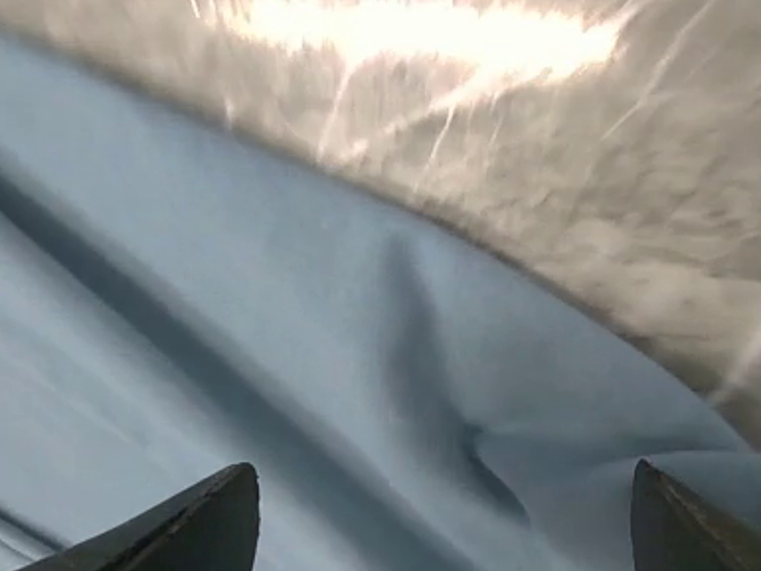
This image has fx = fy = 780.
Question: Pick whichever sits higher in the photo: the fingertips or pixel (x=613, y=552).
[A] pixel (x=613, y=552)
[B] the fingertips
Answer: B

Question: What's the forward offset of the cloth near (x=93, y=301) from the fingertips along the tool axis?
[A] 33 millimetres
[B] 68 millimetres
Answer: B

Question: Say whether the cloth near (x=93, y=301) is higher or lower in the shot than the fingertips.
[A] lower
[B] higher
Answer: B

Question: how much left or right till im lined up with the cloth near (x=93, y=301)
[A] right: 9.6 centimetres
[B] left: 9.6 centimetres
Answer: B

